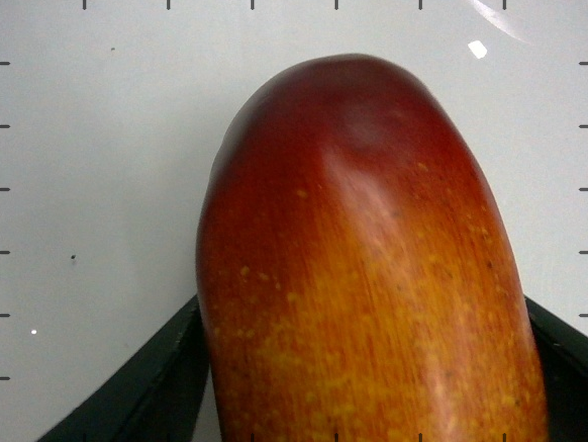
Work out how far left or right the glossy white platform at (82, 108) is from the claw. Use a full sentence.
The side offset from the fingertips to the glossy white platform at (82, 108) works out to 0.081 m left.
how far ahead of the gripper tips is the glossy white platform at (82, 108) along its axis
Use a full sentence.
Measured along the approach axis, the fingertips are short of the glossy white platform at (82, 108) by 0.050 m.
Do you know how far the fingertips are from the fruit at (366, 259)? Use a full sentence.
From the fingertips, the distance to the fruit at (366, 259) comes to 0.041 m.
